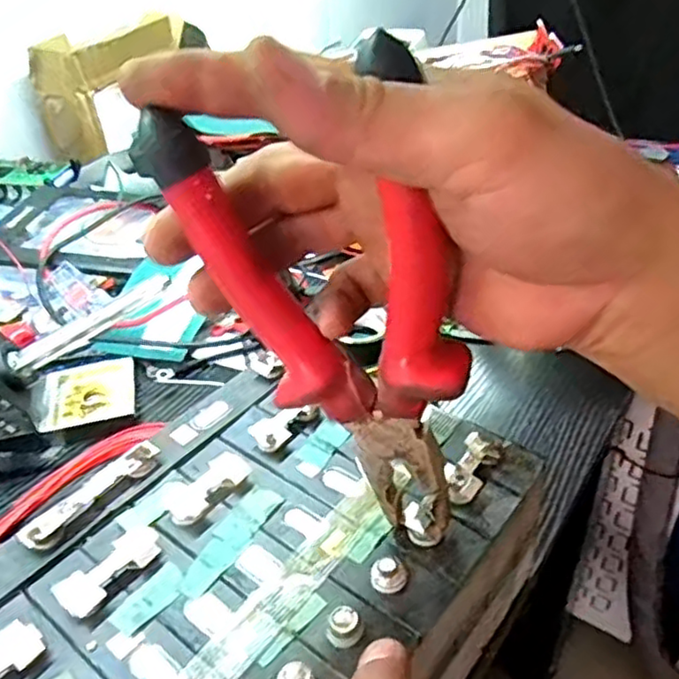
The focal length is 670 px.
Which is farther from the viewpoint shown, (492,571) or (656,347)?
(492,571)

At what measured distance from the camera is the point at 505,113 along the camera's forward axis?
0.550 feet

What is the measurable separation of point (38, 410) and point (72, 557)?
8.88 inches

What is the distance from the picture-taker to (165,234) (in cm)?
24.0

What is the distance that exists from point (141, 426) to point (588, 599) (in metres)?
0.784

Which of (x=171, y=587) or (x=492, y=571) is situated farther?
(x=492, y=571)

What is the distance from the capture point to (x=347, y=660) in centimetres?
25.7

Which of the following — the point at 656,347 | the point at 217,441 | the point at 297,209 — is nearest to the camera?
the point at 656,347

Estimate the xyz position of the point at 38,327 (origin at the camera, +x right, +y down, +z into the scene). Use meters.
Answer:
(-0.263, -0.010, 0.583)

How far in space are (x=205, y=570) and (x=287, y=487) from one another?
0.181 ft

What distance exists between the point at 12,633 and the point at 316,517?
0.131 metres

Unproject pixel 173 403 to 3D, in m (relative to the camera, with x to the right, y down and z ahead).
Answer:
(-0.133, 0.052, 0.537)

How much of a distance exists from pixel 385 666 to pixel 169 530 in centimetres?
12.5

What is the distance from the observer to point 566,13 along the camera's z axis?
1140 millimetres

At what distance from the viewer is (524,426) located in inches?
18.63

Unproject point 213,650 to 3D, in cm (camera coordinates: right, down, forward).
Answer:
(-4.9, 12.2, 26.1)

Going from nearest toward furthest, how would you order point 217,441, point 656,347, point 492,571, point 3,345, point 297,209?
point 656,347 → point 297,209 → point 492,571 → point 217,441 → point 3,345

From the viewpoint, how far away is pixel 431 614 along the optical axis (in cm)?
26.6

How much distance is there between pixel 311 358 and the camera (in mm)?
254

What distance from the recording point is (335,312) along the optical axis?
0.833 feet

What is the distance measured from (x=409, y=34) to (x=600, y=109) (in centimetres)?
42.3

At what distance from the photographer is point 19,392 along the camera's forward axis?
1.563 ft

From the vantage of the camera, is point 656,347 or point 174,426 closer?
point 656,347
